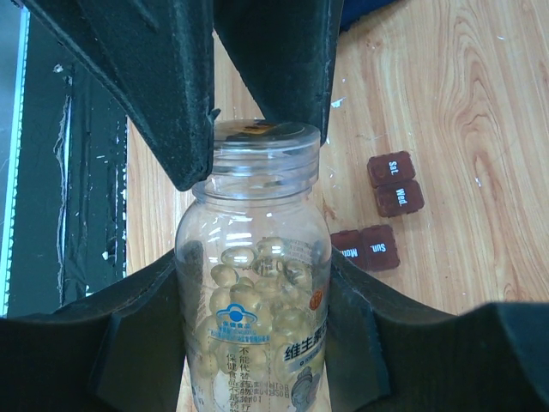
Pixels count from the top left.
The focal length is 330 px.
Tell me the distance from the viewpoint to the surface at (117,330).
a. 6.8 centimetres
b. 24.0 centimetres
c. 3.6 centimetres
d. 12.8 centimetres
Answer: a. 6.8 centimetres
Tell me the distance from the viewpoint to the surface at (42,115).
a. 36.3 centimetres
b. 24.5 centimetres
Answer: a. 36.3 centimetres
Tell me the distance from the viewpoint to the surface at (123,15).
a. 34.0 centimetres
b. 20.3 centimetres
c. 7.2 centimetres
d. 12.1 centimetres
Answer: c. 7.2 centimetres
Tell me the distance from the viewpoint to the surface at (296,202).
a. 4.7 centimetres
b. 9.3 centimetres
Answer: b. 9.3 centimetres
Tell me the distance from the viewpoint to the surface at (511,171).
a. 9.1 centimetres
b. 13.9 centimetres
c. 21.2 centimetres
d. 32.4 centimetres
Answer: d. 32.4 centimetres
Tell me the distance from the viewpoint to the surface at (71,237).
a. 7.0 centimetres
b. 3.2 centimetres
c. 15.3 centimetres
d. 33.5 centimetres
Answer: d. 33.5 centimetres
